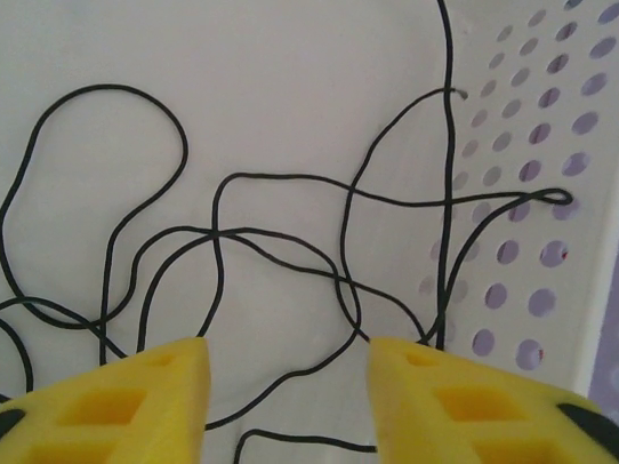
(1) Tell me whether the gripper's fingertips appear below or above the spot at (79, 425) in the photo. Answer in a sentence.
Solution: The gripper's fingertips appear above the spot at (79, 425) in the photo.
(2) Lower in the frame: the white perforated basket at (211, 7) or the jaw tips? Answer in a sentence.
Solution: The jaw tips are lower in the frame.
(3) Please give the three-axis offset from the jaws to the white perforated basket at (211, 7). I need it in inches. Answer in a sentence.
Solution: For the jaws to reach the white perforated basket at (211, 7), they need to travel 1.1 inches left, 2.4 inches up and 4.5 inches forward.
